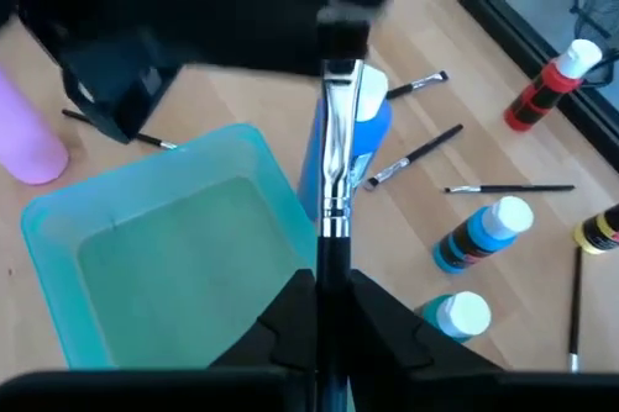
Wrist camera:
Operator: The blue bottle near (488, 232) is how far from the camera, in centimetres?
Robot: 29.3 cm
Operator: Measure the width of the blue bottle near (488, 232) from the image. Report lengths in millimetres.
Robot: 33 mm
